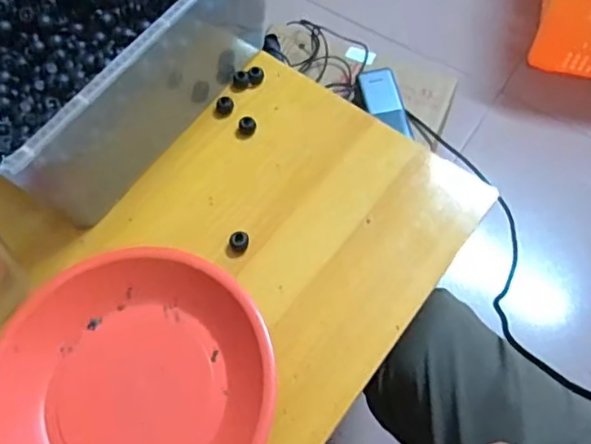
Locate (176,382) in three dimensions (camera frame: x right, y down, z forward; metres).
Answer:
(-0.084, 0.112, 0.420)

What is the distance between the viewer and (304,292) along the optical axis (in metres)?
0.439

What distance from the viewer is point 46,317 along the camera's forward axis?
0.425 meters

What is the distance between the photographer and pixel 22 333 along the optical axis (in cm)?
41.8

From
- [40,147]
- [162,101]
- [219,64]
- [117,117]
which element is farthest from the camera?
[219,64]

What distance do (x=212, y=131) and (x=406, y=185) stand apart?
0.576 ft

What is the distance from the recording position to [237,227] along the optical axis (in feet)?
1.537

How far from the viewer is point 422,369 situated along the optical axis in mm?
507

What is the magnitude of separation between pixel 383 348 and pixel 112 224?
23.3 cm

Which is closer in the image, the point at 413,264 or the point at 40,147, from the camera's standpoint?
the point at 40,147

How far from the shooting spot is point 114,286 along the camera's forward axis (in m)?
0.440

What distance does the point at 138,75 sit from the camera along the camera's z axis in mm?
425

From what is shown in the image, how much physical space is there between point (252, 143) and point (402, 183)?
0.436 ft

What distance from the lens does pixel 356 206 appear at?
0.464 m

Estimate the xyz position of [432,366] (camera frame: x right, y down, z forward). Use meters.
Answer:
(0.116, 0.122, 0.503)

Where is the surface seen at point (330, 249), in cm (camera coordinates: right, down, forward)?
(2.7, 2.0, 45.3)

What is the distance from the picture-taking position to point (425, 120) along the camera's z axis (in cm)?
84.1

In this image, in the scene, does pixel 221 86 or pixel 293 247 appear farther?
pixel 221 86

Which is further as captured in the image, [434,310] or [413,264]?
[434,310]

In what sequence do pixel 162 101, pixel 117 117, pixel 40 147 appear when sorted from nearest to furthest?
pixel 40 147, pixel 117 117, pixel 162 101

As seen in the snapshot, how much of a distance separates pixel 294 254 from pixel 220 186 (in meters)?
0.089

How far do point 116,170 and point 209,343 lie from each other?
15.3 centimetres

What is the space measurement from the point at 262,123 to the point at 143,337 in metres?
0.203
